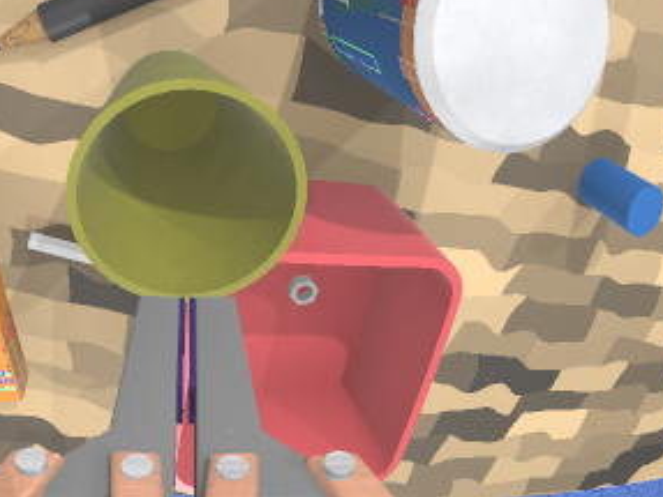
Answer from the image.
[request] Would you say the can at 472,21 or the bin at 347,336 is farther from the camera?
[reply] bin
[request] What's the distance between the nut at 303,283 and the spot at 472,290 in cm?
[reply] 10.6
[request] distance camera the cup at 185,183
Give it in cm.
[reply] 24.3
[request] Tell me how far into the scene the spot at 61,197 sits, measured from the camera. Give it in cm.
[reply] 26.8
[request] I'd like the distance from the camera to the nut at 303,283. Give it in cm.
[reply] 31.2
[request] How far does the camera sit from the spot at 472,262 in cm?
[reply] 35.0
